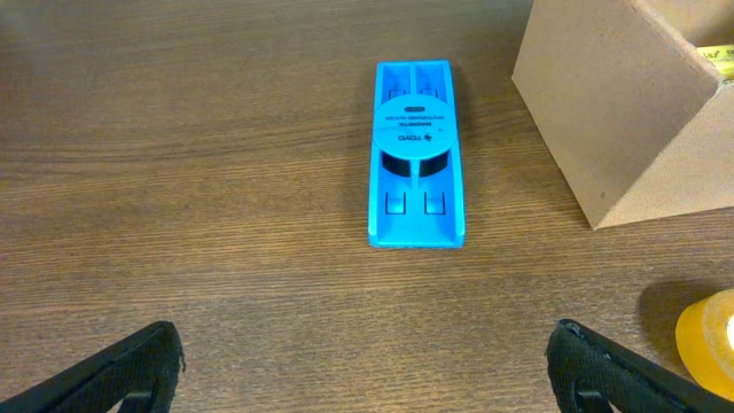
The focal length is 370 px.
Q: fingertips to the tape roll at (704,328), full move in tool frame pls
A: 148 millimeters to the right, then 47 millimeters down, then 52 millimeters forward
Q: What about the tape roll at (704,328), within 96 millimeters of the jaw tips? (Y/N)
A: N
